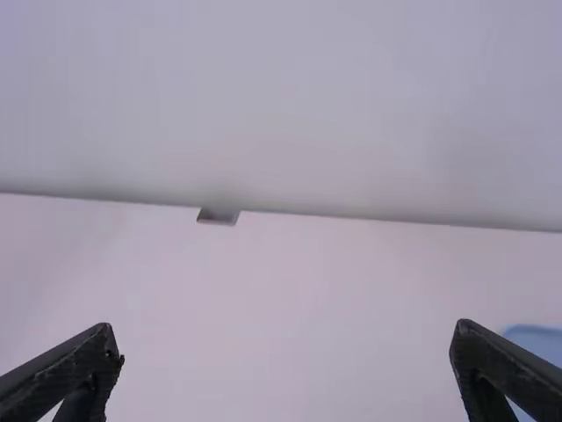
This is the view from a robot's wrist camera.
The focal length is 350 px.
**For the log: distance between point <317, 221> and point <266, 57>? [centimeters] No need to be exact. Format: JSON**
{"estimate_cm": 23}

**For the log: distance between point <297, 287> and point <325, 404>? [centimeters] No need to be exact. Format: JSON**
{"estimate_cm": 14}

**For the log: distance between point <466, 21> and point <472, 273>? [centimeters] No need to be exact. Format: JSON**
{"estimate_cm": 28}

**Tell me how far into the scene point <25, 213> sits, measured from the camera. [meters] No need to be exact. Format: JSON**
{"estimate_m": 0.59}

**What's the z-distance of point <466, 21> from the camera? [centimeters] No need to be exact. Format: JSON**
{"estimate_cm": 32}

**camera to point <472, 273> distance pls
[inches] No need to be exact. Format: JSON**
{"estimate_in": 16}

